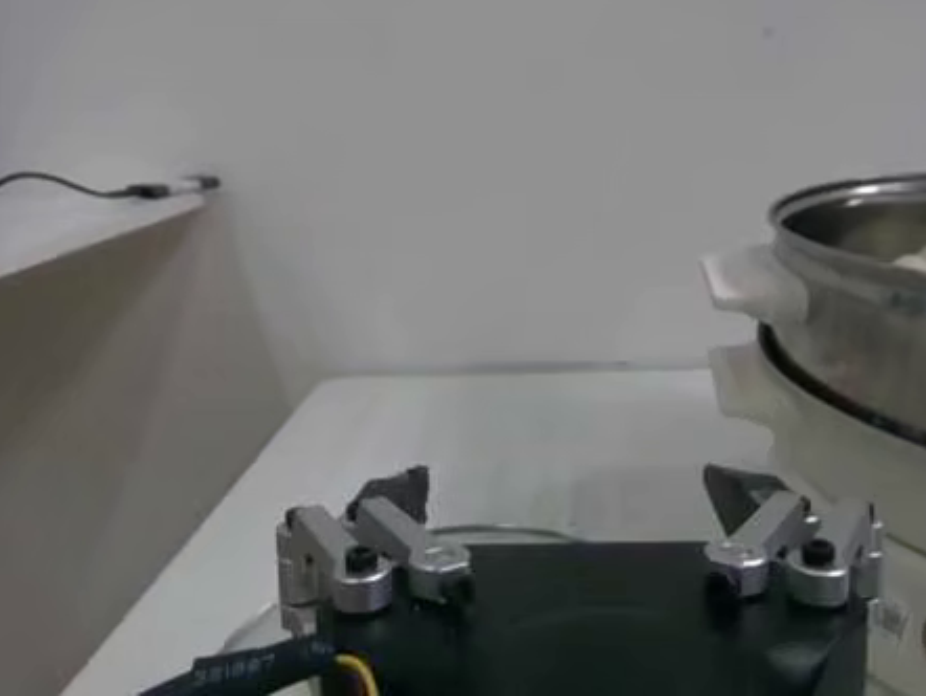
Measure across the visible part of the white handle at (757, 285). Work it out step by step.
Physical size ≈ 4.6 cm
Edge pixels: (709, 285), (803, 285)
Size in the image = 803 − 709 = 94 px
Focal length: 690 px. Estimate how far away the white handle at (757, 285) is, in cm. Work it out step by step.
Depth = focal length × physical size / size in the image = 690 × 4.6 / 94 = 33.8 cm
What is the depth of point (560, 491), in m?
0.520
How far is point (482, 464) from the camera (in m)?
0.562
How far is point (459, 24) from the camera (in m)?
0.626
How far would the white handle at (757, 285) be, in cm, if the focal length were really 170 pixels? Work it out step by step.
Depth = focal length × physical size / size in the image = 170 × 4.6 / 94 = 8.3 cm
